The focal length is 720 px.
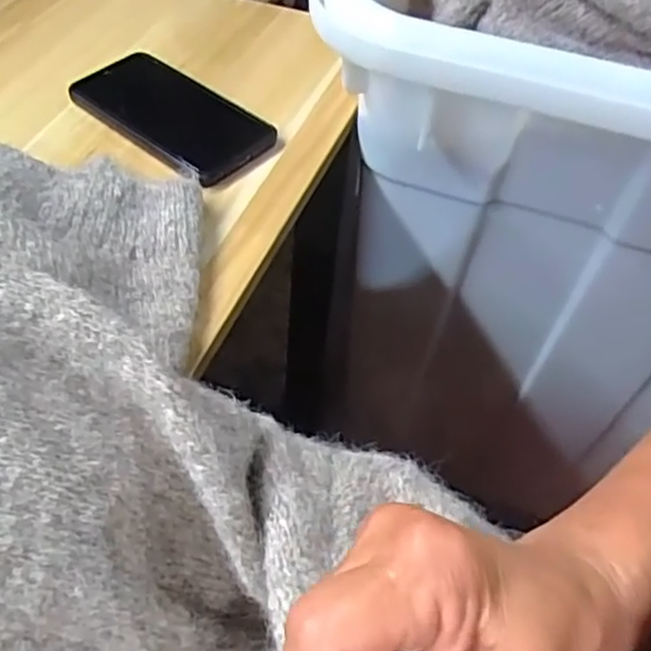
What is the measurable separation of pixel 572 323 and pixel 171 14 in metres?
0.430

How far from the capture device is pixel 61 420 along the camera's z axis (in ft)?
1.006

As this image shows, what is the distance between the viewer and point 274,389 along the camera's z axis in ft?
4.155

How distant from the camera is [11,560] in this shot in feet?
0.895

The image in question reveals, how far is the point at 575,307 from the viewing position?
0.599m

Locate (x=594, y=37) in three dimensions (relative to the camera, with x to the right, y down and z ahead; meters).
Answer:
(0.180, -0.194, 0.494)

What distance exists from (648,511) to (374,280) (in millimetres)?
417

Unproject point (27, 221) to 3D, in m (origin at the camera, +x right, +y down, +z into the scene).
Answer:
(-0.159, -0.055, 0.372)

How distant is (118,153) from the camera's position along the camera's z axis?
0.500 m

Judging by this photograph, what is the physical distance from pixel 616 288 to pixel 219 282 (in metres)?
0.316

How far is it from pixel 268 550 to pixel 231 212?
236 millimetres

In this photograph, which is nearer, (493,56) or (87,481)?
(87,481)

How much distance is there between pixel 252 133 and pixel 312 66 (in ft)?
0.395

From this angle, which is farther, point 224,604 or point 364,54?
point 364,54

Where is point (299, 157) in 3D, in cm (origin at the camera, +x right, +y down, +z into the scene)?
(-1.9, -11.8, 50.3)

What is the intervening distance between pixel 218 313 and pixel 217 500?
0.404 ft

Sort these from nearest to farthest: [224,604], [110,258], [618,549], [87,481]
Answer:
1. [618,549]
2. [87,481]
3. [224,604]
4. [110,258]

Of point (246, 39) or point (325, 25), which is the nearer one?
point (325, 25)

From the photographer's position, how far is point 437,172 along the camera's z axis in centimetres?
52.5

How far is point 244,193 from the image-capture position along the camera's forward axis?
1.599 feet

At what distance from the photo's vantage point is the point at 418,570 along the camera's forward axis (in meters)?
0.195

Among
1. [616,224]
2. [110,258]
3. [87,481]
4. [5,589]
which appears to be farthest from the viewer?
[616,224]

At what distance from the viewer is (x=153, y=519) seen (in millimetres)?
327
